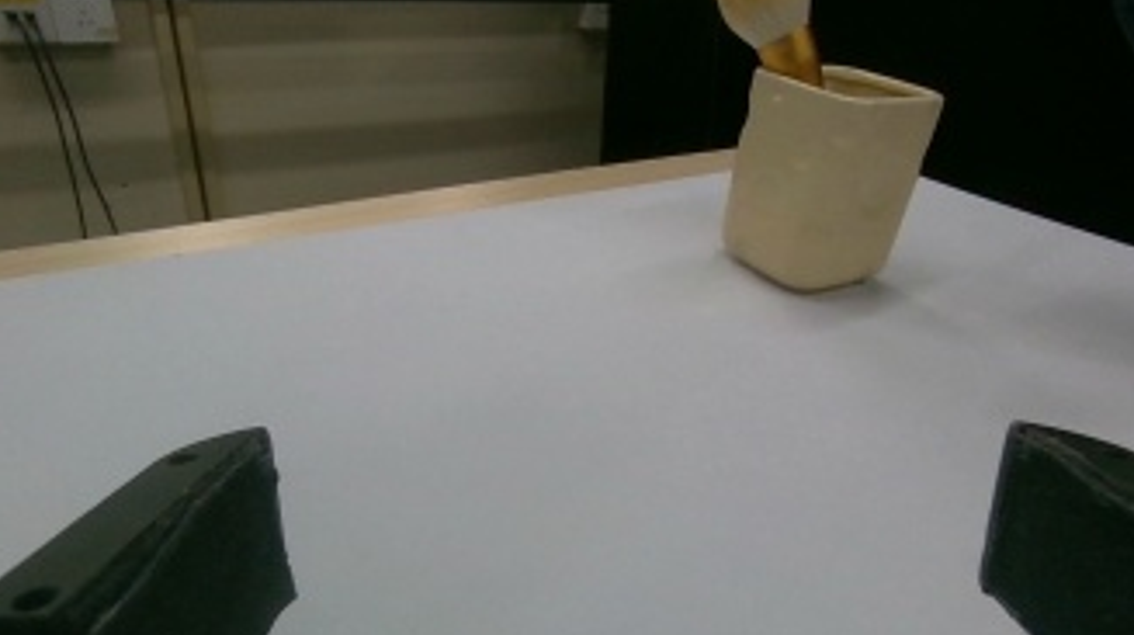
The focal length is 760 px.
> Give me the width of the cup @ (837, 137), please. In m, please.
0.097 metres.
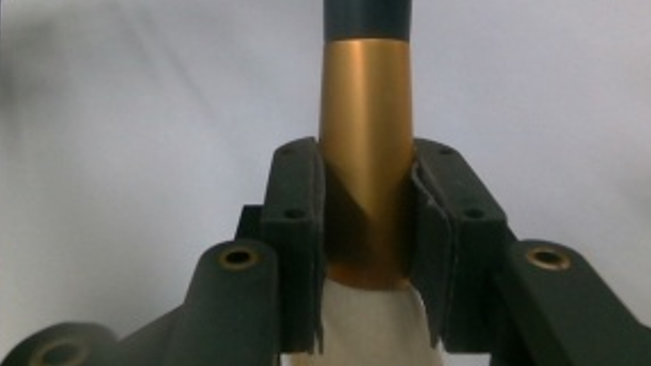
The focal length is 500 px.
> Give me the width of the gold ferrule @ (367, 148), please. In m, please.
0.014 metres.
